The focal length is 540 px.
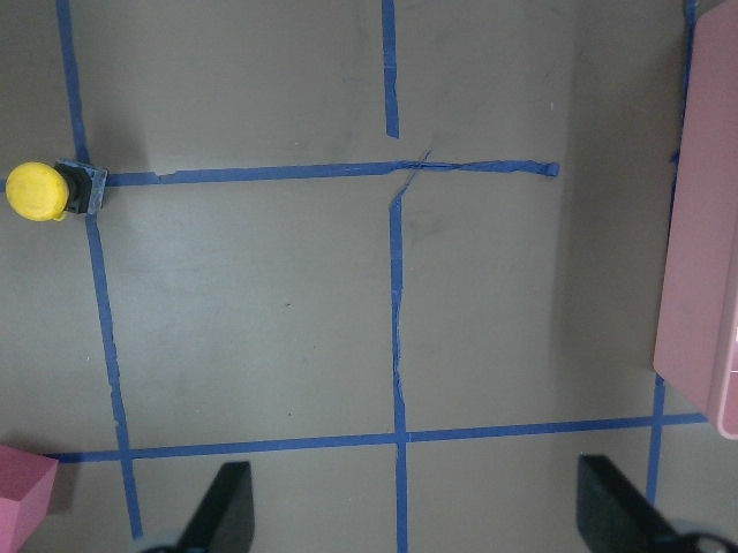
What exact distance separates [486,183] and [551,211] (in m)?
0.061

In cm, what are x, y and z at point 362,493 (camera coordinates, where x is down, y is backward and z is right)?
(19.7, -48.8, -0.7)

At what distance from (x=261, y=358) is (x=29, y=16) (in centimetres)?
31.4

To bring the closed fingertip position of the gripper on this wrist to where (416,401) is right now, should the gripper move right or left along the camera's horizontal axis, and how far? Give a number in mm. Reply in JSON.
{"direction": "right", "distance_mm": 29}

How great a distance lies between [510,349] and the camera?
0.467 m

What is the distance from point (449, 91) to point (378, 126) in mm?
61

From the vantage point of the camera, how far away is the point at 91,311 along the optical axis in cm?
44.2

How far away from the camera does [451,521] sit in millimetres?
499

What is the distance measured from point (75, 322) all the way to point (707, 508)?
0.602 meters

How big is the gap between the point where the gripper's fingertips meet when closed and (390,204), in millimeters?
299

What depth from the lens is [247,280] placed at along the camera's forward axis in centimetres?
44.3

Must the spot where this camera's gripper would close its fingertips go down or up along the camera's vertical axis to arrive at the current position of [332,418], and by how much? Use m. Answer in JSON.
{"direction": "down", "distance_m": 0.066}

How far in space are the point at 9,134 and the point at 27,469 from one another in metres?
0.273

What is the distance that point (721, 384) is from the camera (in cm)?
37.6

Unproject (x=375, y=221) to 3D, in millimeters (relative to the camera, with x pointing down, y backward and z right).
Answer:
(-46, -438, 4)

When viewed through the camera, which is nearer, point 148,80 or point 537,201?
point 148,80

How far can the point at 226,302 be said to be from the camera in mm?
446

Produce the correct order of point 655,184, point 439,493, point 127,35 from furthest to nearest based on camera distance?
point 439,493 → point 655,184 → point 127,35

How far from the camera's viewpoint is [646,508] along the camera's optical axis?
0.380 feet

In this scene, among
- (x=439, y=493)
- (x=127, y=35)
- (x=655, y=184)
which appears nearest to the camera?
(x=127, y=35)

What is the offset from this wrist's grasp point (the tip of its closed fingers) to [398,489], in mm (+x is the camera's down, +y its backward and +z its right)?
(135, -329, 13)

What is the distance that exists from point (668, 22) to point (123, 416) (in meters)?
0.551

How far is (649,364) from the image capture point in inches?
18.81

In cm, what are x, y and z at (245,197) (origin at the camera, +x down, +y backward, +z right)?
(-6.5, -42.9, -10.0)

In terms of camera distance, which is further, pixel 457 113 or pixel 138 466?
pixel 138 466

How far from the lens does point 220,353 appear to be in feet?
1.491

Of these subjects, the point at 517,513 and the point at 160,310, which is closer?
the point at 160,310
